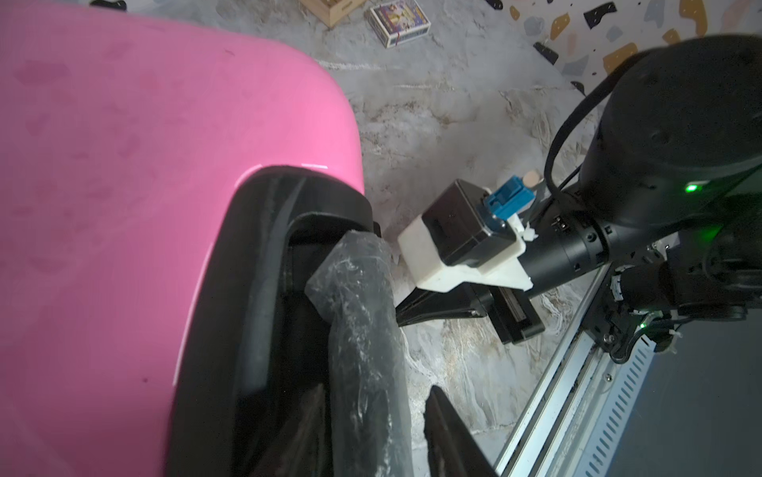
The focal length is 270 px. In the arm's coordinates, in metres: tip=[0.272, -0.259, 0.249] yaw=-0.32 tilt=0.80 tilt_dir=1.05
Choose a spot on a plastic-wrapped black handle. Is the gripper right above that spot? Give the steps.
Plastic-wrapped black handle: at (362, 309)
Where the gripper would land: (377, 397)
Gap right in the picture ~ -0.007 m
Gap up in the picture ~ 0.028 m
Picture right, in the arm's axes = (cos(yaw), sin(yaw)) = (cos(-0.32), sin(-0.32)) = (0.949, -0.315)
Picture up, in the arm's axes = (-sin(yaw), cos(yaw)) = (0.315, 0.949)
Move = gap right * picture right + gap up * picture up = -0.007 * (0.949, -0.315) + 0.028 * (0.315, 0.949) = (0.002, 0.029) m
Goal = tip + move = (0.272, -0.259) + (0.002, 0.029) = (0.274, -0.230) m
Length of the move = sqrt(0.002**2 + 0.029**2) = 0.029 m
Lined up (within 0.02 m)? 0.029 >= 0.02, so no
